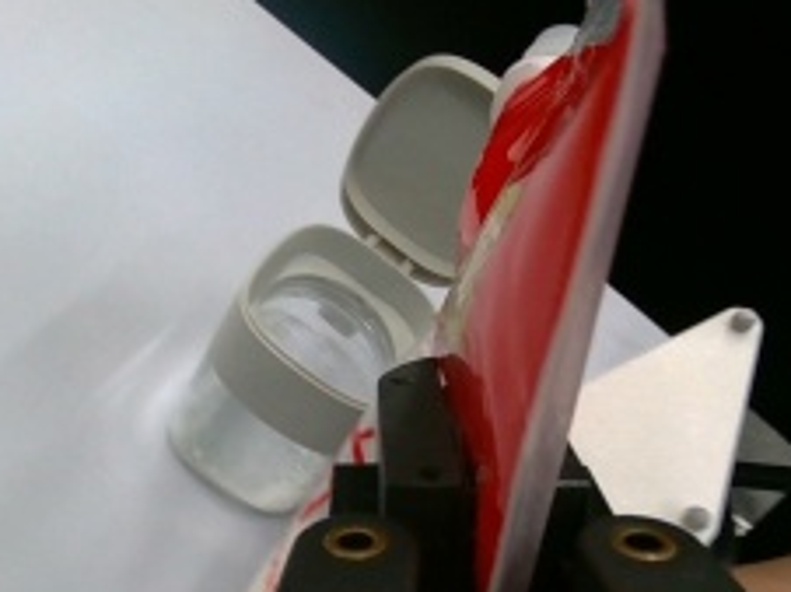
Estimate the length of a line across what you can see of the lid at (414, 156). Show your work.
Physical size ≈ 8.0 cm
Edge pixels: (390, 258), (439, 57)
Size in pixels = √((439 − 390)² + (258 − 57)²) = 207 px
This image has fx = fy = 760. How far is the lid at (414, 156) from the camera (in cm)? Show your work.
Depth = focal length × physical size / size in pixels = 760 × 8.0 / 207 = 29.4 cm
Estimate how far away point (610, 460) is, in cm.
17.5
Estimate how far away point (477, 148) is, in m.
0.278
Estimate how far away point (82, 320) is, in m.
0.348
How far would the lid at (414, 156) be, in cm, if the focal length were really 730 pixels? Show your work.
Depth = focal length × physical size / size in pixels = 730 × 8.0 / 207 = 28.2 cm
